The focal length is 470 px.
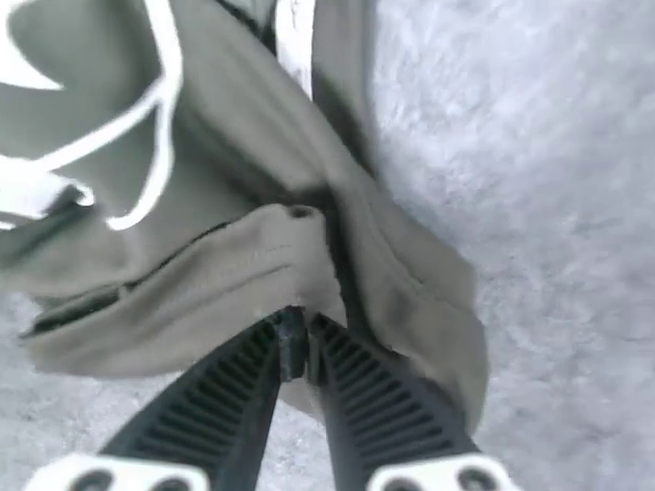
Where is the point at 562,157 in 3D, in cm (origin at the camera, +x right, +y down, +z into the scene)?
(7.6, -2.9, 15.0)

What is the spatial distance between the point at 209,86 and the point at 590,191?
125 mm

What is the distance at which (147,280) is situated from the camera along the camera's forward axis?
0.482ft

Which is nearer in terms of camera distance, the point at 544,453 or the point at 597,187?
the point at 597,187

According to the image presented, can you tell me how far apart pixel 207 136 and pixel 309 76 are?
3.5cm

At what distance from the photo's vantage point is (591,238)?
0.528 ft

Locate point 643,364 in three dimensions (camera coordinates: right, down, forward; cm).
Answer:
(12.3, 4.6, 18.0)

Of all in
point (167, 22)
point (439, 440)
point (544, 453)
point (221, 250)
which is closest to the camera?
point (439, 440)

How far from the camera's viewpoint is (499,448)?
0.194 m

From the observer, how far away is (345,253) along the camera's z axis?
146 mm

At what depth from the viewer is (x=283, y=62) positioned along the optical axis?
0.449ft

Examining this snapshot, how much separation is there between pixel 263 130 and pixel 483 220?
7.9 centimetres

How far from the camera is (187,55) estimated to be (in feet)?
0.415

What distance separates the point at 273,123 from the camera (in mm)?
133

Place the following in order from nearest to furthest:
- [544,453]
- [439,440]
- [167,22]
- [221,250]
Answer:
1. [439,440]
2. [167,22]
3. [221,250]
4. [544,453]

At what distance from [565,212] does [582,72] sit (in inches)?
1.75

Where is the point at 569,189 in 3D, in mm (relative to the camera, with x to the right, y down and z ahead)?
(80, -19, 154)

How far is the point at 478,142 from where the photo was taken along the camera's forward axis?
5.85 inches

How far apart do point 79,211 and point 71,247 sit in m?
0.012

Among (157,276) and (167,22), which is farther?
(157,276)

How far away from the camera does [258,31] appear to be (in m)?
0.134

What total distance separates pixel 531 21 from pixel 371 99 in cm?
5.1

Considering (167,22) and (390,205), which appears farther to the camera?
(390,205)
